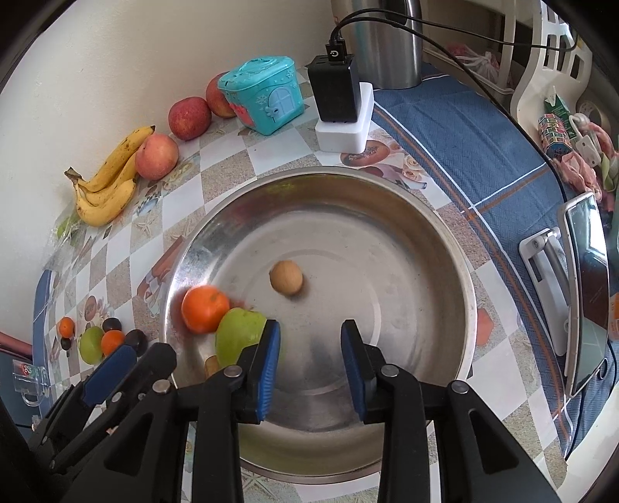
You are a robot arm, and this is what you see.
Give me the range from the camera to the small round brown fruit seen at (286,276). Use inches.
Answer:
7.0
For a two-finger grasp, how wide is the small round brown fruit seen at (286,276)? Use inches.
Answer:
1.0
